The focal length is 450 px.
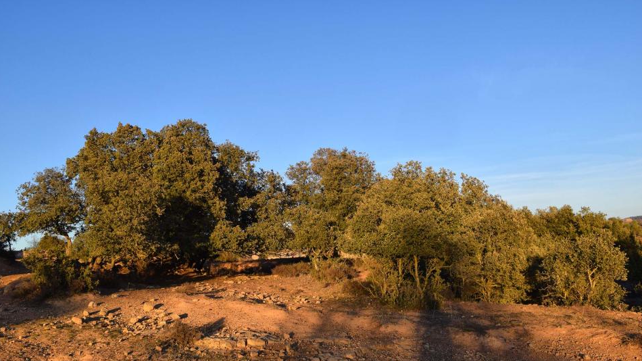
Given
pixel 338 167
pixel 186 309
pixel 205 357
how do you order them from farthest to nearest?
pixel 338 167 > pixel 186 309 > pixel 205 357

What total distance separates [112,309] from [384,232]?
32.4 feet

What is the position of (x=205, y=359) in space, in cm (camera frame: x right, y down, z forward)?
(-232, 359, 900)

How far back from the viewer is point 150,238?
18642 millimetres

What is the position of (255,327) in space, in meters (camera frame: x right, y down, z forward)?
(-1.71, 3.81, 11.66)

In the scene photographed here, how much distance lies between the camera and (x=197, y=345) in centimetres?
996

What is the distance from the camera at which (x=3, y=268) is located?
2944 cm

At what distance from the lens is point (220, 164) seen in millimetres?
24315

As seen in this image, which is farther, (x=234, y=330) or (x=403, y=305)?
(x=403, y=305)

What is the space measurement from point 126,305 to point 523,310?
12.7 metres

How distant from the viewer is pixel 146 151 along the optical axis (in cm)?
2351

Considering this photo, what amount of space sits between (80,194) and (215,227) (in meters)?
7.84

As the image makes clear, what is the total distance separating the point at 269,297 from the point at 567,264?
424 inches

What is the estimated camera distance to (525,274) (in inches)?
711

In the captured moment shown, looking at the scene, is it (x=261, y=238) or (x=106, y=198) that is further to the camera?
(x=261, y=238)

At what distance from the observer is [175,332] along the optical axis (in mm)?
10254

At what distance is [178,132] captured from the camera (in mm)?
24293

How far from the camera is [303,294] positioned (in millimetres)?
18604

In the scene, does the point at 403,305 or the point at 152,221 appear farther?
the point at 152,221

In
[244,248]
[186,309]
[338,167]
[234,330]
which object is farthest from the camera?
[338,167]

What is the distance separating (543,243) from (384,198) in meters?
8.25

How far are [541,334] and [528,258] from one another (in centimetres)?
801

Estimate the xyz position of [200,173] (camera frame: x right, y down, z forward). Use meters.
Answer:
(-6.13, -0.36, 22.91)
